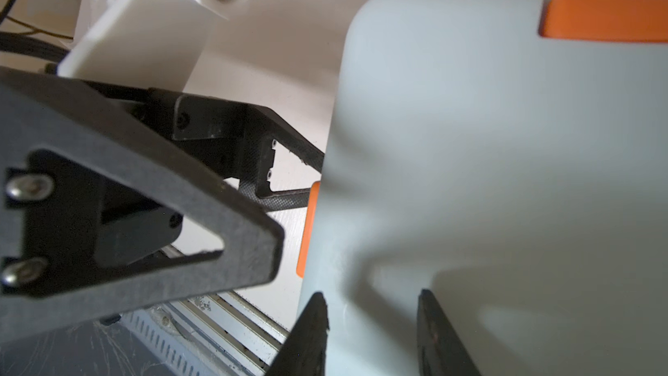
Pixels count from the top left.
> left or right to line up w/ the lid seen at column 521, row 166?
Right
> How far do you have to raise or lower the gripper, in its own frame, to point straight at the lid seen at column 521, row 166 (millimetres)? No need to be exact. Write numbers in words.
Forty-four millimetres up
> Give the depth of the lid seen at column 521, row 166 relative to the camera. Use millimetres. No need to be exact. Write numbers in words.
Ninety millimetres
